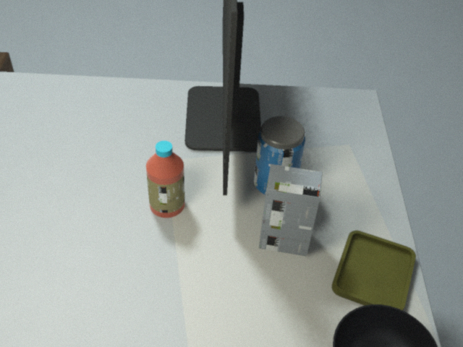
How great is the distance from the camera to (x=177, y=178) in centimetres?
103.0

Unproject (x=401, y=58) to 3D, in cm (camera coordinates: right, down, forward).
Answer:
(82.7, -55.7, 276.4)

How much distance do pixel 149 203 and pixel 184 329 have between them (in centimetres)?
27.2

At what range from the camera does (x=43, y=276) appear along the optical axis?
0.992m

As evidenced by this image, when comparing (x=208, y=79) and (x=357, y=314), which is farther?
(x=208, y=79)

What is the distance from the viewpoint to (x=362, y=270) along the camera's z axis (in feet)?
3.359

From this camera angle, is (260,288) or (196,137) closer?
(260,288)

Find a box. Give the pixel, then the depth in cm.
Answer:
[290, 209], 96.0 cm

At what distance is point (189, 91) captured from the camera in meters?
1.356

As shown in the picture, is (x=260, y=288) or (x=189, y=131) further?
(x=189, y=131)

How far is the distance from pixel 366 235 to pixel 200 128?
1.428 feet

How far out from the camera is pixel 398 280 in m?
1.012

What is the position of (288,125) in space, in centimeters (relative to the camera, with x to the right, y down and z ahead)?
(10.7, -9.1, 107.2)

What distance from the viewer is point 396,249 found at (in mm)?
1060

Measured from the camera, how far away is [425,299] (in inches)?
39.06

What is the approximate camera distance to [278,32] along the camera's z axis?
287.9cm

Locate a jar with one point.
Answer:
(278, 147)

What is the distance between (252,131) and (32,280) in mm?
555

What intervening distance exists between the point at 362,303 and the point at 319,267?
0.099m
